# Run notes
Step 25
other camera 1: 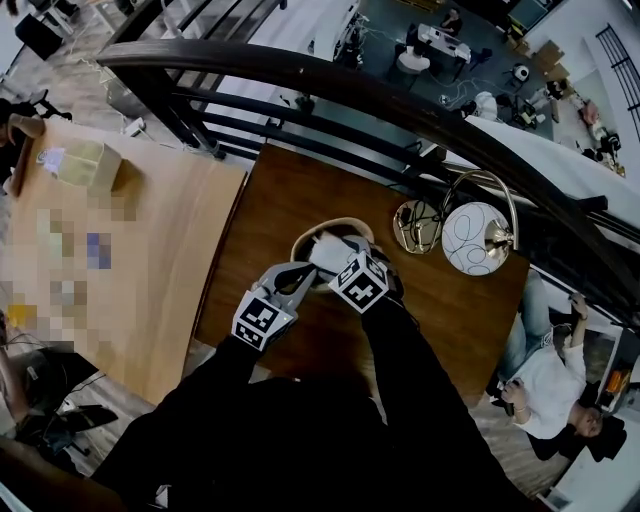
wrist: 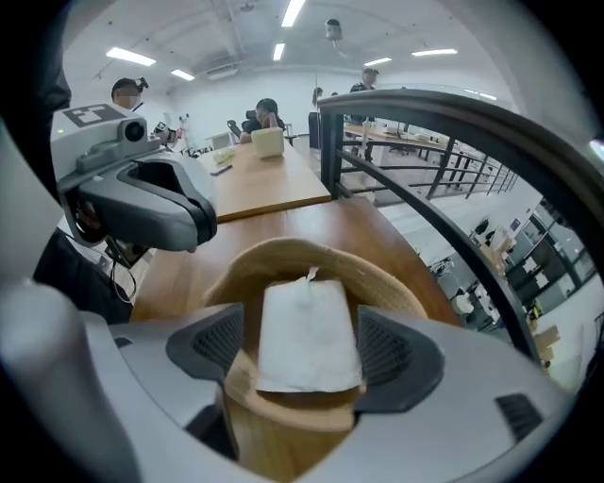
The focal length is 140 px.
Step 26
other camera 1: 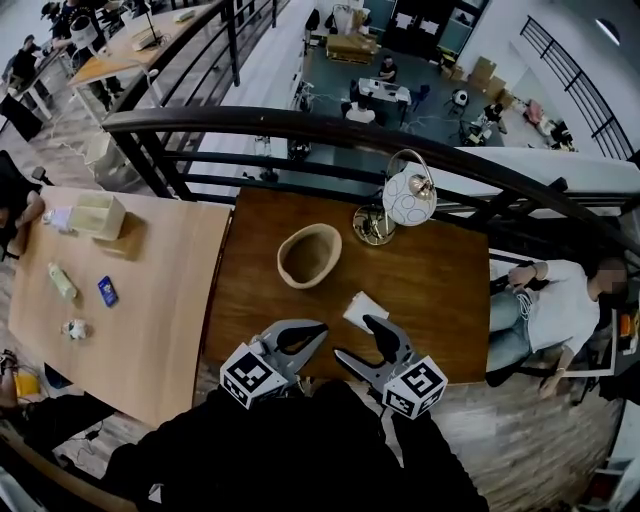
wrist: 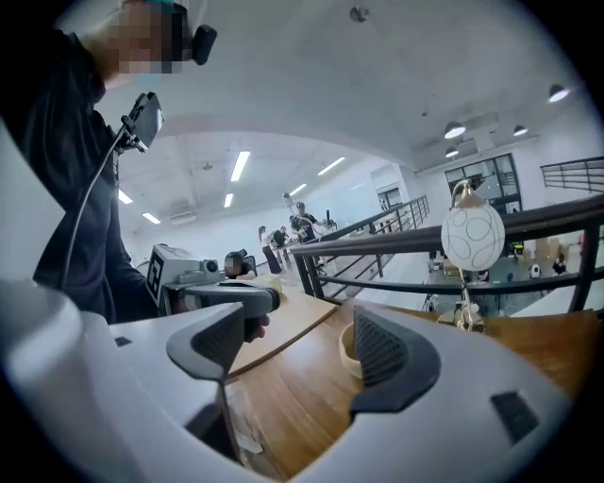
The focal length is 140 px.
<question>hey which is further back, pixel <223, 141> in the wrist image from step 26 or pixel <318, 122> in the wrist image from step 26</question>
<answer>pixel <223, 141> in the wrist image from step 26</answer>
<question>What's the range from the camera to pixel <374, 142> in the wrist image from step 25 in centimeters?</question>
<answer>approximately 77.6 centimetres</answer>
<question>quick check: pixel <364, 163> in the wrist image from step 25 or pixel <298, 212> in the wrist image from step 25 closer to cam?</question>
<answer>pixel <298, 212> in the wrist image from step 25</answer>
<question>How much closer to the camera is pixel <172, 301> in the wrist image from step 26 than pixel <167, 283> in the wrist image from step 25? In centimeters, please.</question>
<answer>7.3 centimetres</answer>
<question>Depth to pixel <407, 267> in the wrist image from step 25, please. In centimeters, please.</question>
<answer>approximately 23.3 centimetres</answer>
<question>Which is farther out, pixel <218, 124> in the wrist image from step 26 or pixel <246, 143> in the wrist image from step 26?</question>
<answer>pixel <246, 143> in the wrist image from step 26</answer>
